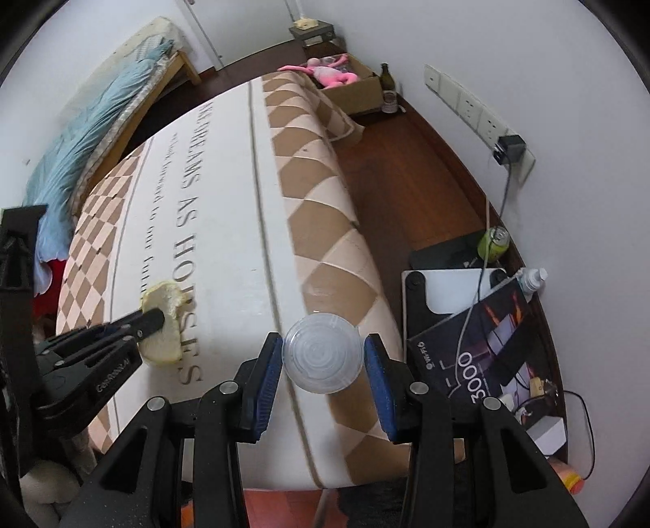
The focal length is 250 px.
Question: The spot at pixel (310, 120) to the spot at pixel (138, 178), how far?
(A) 30 cm (B) 55 cm
Answer: (A)

Question: How far is the spot at pixel (310, 120) from me, looking through this camera?
(A) 25 cm (B) 3 cm (C) 13 cm (D) 7 cm
Answer: (A)

Question: What's the z-distance of the spot at pixel (166, 287) from the camera?
(A) 5 cm (B) 17 cm (C) 9 cm
Answer: (B)

